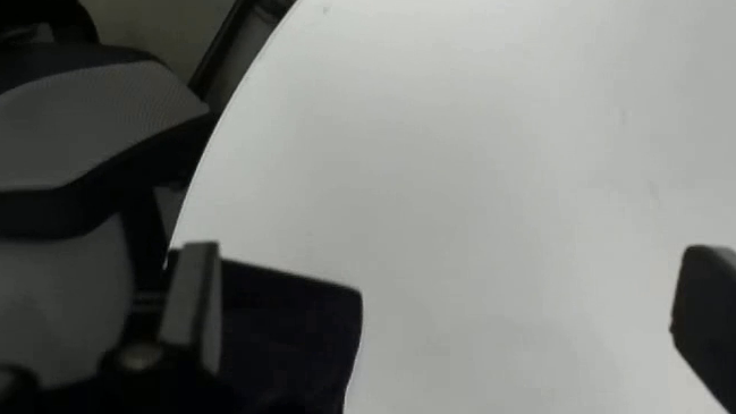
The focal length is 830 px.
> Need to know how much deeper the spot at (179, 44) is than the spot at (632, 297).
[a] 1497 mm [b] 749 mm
b
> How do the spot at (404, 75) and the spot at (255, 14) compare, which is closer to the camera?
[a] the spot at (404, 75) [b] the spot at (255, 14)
a
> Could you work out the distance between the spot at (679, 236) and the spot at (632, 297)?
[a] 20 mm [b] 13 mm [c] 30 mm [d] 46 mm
d
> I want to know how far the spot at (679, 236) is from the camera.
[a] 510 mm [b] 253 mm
a
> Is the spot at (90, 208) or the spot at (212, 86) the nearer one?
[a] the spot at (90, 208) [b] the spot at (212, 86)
a
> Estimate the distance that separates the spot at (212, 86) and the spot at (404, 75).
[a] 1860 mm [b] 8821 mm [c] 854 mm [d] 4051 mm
c
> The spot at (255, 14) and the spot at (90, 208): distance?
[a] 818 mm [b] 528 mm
a
